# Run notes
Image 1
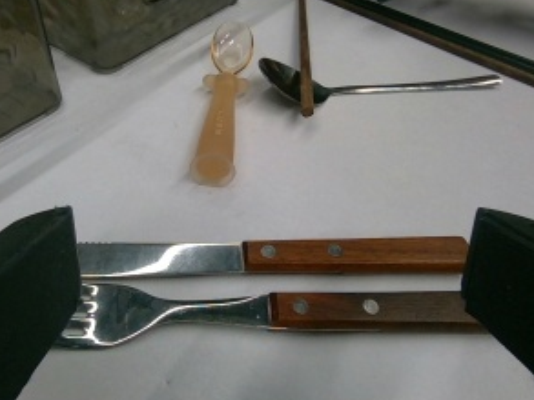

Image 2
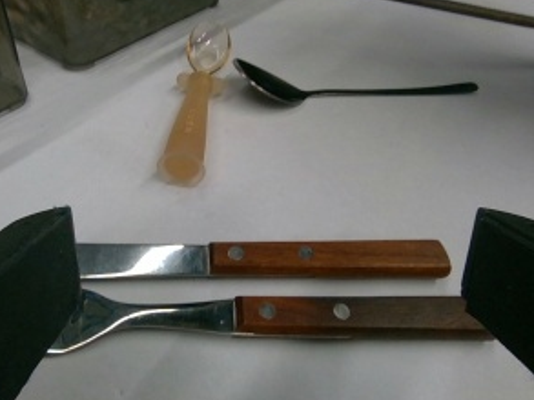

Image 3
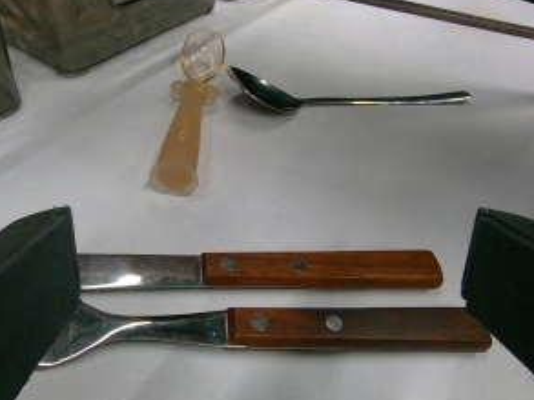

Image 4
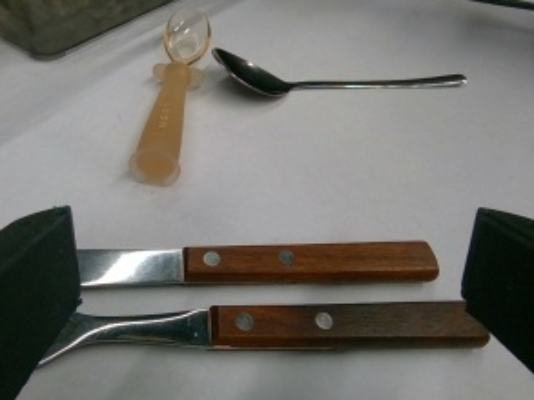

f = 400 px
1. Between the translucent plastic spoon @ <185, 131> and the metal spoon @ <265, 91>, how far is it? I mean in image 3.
Approximately 0.067 m
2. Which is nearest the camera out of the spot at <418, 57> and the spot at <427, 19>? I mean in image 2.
The spot at <418, 57>
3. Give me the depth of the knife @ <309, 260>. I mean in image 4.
Approximately 0.148 m
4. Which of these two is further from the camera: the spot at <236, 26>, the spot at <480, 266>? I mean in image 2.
The spot at <236, 26>
